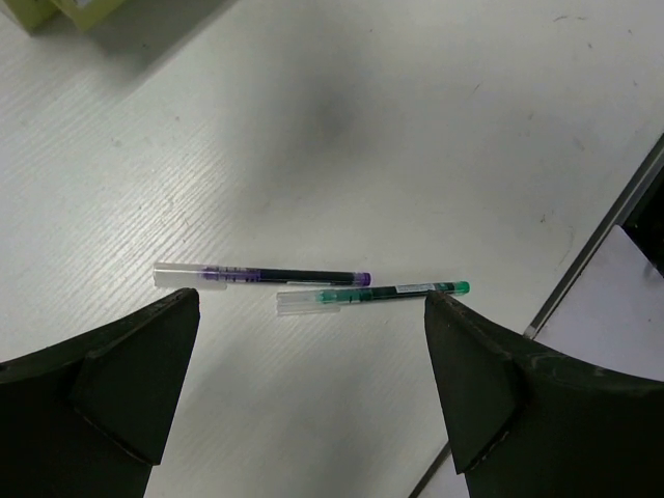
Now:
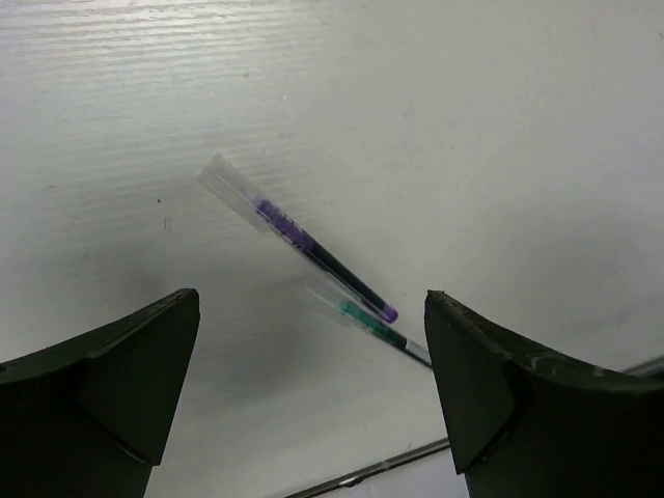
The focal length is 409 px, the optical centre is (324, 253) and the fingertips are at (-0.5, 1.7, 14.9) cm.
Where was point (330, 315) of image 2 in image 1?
[315, 311]
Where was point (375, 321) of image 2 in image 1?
[355, 291]
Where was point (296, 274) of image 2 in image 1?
[262, 298]
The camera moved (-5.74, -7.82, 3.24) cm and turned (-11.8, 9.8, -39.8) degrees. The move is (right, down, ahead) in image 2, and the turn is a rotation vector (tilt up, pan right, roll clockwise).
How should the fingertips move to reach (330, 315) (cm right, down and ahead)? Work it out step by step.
In image 1: (315, 311)
Lens distortion: small
Corrected for the turn = (315, 311) rotated by (11.8, -9.8, 39.8) degrees = (242, 190)
Shift in y = 190 − 315 = -125 px
Pixels from centre = 190 − 253 = -63 px
Depth = (focal length × move down − pixels from centre × move ahead) / shift = (409 × (-7.82) − (-63) × 3.24) / (-125) = (-3198.38 − (-204.12)) / (-125) = -2994.26 / (-125) = 24.0 cm
Right of the camera = (x − centre x) × depth / focal length = (330 − 324) × 24.0 / 409 = 0.4 cm
Down from the camera = (y − centre y) × depth / focal length = (315 − 253) × 24.0 / 409 = 3.6 cm
From the fingertips = (right, down, depth) − fingertips = (0.4, 3.6, 24.0) − (-0.5, 1.7, 14.9) = (0.9, 1.9, 9.1) cm
If I closed now, would that point be between the fingertips? no
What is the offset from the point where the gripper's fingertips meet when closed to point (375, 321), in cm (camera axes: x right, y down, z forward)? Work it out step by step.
In image 1: (355, 291)
Lens distortion: small
Corrected for the turn = (355, 291) rotated by (11.8, -9.8, 39.8) degrees = (287, 200)
Shift in y = 200 − 321 = -121 px
Pixels from centre = 200 − 253 = -53 px
Depth = (focal length × move down − pixels from centre × move ahead) / shift = (409 × (-7.82) − (-53) × 3.24) / (-121) = (-3198.38 − (-171.72)) / (-121) = -3026.66 / (-121) = 25.0 cm
Right of the camera = (x − centre x) × depth / focal length = (375 − 324) × 25.0 / 409 = 3.1 cm
Down from the camera = (y − centre y) × depth / focal length = (321 − 253) × 25.0 / 409 = 4.2 cm
From the fingertips = (right, down, depth) − fingertips = (3.1, 4.2, 25.0) − (-0.5, 1.7, 14.9) = (3.6, 2.5, 10.1) cm
If I closed now, would that point be between the fingertips? no
